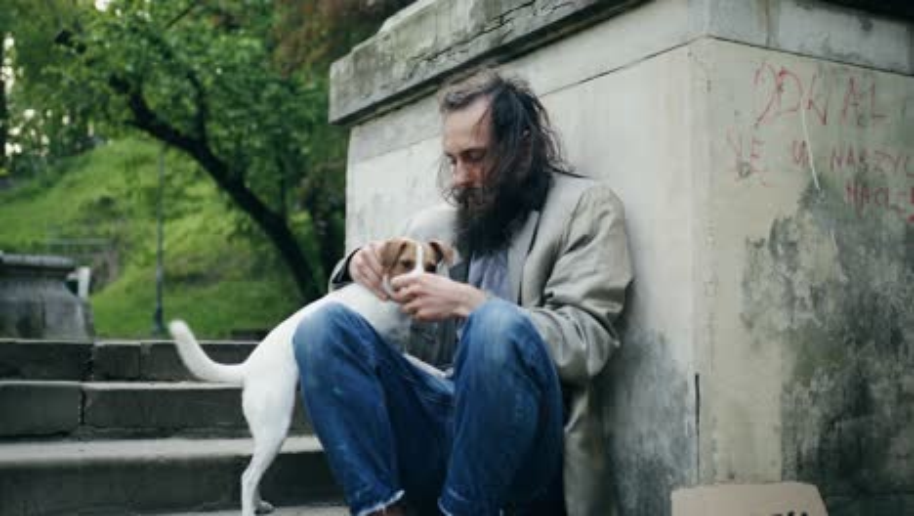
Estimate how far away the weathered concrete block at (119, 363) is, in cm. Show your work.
Edge pixels: (92, 360), (141, 360)
True span: about 26.2 cm
Span in the image = 141 - 92 = 49 px
Focal length: about 930 px
Distance from the camera = focal length * true span / span in the image = 930 * 26.2 / 49 = 497.3 cm
